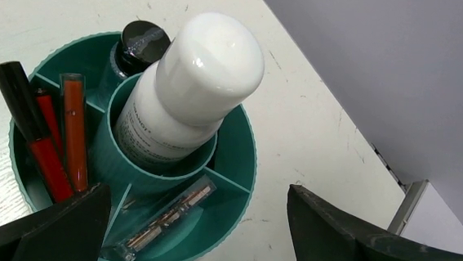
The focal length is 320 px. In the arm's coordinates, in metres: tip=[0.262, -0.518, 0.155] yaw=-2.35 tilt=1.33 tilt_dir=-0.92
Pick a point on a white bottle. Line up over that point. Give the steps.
White bottle: at (198, 70)
Going straight down, the gripper lands at: (163, 210)
Gap right in the picture: about -0.025 m (measured in the arm's xy plane; from this camera angle, the point appears right of the landing spot)
Gap up in the picture: about 0.026 m
Picture right, in the arm's axes = (cos(yaw), sin(yaw)) = (cos(-2.35), sin(-2.35)) = (-0.703, -0.711)
Picture up, in the arm's axes = (-sin(yaw), cos(yaw)) = (0.711, -0.703)
Move = gap right * picture right + gap up * picture up = -0.025 * (-0.703, -0.711) + 0.026 * (0.711, -0.703) = (0.036, -0.001) m
Target = tip + move = (0.262, -0.518) + (0.036, -0.001) = (0.298, -0.519) m
Distance to move = sqrt(0.036^2 + (-0.001)^2) = 0.036 m
Lined up before moving (within 0.02 m)? 0.036 >= 0.02, so no
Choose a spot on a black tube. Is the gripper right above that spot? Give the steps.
Black tube: at (143, 42)
Going straight down, the gripper lands at: (163, 210)
Gap right in the picture: about -0.030 m
Gap up in the picture: about 0.086 m
Picture right, in the arm's axes = (cos(yaw), sin(yaw)) = (cos(-2.35), sin(-2.35)) = (-0.703, -0.711)
Picture up, in the arm's axes = (-sin(yaw), cos(yaw)) = (0.711, -0.703)
Move = gap right * picture right + gap up * picture up = -0.030 * (-0.703, -0.711) + 0.086 * (0.711, -0.703) = (0.082, -0.039) m
Target = tip + move = (0.262, -0.518) + (0.082, -0.039) = (0.344, -0.557) m
Distance to move = sqrt(0.082^2 + (-0.039)^2) = 0.091 m
Lined up (within 0.02 m)? 0.091 >= 0.02, so no
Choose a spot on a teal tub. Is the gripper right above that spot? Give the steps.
Teal tub: at (238, 159)
Going straight down, the gripper lands at: (163, 210)
Gap right in the picture: about 0.055 m
Gap up in the picture: about 0.043 m
Picture right, in the arm's axes = (cos(yaw), sin(yaw)) = (cos(-2.35), sin(-2.35)) = (-0.703, -0.711)
Picture up, in the arm's axes = (-sin(yaw), cos(yaw)) = (0.711, -0.703)
Move = gap right * picture right + gap up * picture up = 0.055 * (-0.703, -0.711) + 0.043 * (0.711, -0.703) = (-0.008, -0.069) m
Target = tip + move = (0.262, -0.518) + (-0.008, -0.069) = (0.254, -0.587) m
Distance to move = sqrt((-0.008)^2 + (-0.069)^2) = 0.069 m
Lined up (within 0.02 m)? 0.069 >= 0.02, so no
